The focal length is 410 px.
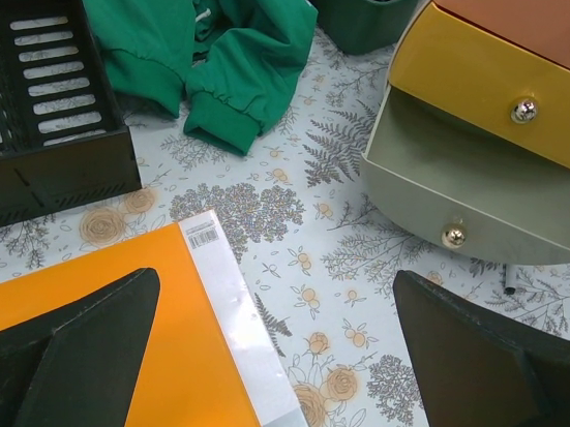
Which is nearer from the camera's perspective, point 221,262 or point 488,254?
point 221,262

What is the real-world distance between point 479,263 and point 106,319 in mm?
413

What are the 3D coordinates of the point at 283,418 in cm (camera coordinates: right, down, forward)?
(-0.1, 16.0, 30.8)

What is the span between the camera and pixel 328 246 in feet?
1.32

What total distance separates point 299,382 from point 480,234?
20.8 centimetres

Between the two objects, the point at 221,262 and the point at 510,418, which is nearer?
the point at 510,418

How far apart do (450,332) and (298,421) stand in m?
0.25

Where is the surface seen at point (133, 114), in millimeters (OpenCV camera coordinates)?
(-157, -103, 423)

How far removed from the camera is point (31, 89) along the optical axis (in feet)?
1.34

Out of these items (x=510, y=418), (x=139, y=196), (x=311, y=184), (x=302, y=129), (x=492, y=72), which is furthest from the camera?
(x=302, y=129)

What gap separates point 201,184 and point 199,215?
0.04 meters

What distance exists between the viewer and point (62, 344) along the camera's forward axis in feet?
0.28

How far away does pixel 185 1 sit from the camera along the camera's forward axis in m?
0.42

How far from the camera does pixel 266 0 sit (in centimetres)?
41.4

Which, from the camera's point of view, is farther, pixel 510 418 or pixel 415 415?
pixel 415 415

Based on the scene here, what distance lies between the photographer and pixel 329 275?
1.272 ft

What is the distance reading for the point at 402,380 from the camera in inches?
14.04

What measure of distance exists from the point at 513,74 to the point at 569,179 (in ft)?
0.44

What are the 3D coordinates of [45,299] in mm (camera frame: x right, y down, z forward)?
(-194, 69, 320)

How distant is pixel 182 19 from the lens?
1.381 feet

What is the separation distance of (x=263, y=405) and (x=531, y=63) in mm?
338

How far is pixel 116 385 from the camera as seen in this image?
0.11 m

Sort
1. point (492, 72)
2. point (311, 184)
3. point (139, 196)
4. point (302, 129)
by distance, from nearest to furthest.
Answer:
point (492, 72), point (139, 196), point (311, 184), point (302, 129)
